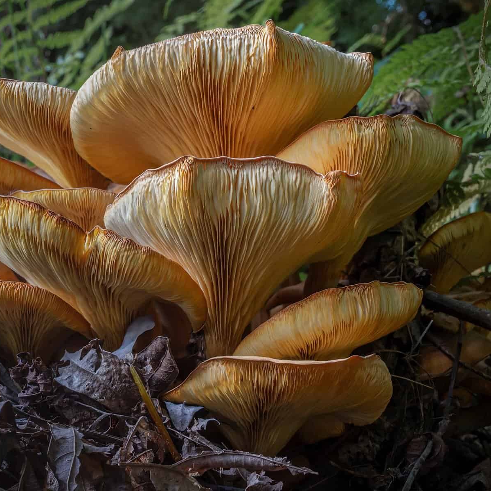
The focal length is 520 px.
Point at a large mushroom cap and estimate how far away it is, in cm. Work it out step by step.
Location: (212, 98)
Opposite edges: (71, 126), (372, 66)
Size in the image = √((372 - 71)² + (126 - 66)²) = 307 px
Real size ≈ 11.9 cm
Distance from the camera = focal length × real size / size in the image = 520 × 11.9 / 307 = 20.2 cm
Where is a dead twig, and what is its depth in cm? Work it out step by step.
Location: (154, 414)
Opposite edges: (129, 364), (178, 461)
Size in the image = √((178 - 129)² + (461 - 364)²) = 109 px
Real size ≈ 3.7 cm
Distance from the camera = focal length × real size / size in the image = 520 × 3.7 / 109 = 17.7 cm
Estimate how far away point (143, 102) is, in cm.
20.4
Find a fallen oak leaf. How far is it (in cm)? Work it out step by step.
Location: (237, 463)
Opposite edges: (173, 464), (316, 473)
Size in the image = √((316 - 173)² + (473 - 464)²) = 143 px
Real size ≈ 4.7 cm
Distance from the camera = focal length × real size / size in the image = 520 × 4.7 / 143 = 17.1 cm
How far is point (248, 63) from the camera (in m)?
0.188
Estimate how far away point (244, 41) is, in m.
0.183
